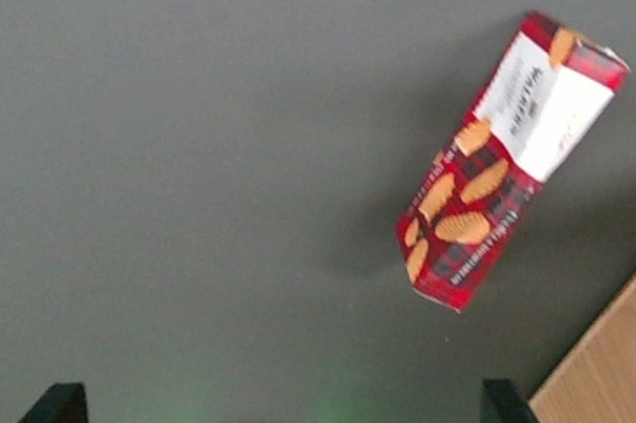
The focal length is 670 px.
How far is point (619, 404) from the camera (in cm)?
54.5
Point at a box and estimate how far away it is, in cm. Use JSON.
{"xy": [557, 80], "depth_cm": 43.6}
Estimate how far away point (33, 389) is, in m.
0.642
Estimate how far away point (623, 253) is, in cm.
59.3
